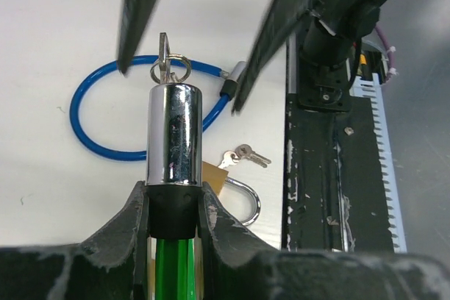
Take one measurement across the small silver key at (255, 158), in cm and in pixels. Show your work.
True span ≈ 4.3 cm
Edges: (238, 147), (266, 166)
Apparent span = √((266 − 238)² + (166 − 147)²) = 34 px
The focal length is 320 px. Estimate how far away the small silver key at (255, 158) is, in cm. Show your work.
Depth = focal length × true span / apparent span = 320 × 4.3 / 34 = 40.5 cm
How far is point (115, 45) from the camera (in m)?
0.51
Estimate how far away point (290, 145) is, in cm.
41.0
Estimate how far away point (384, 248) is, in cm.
34.2
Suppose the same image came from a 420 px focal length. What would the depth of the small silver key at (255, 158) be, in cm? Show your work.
Depth = focal length × true span / apparent span = 420 × 4.3 / 34 = 53.1 cm
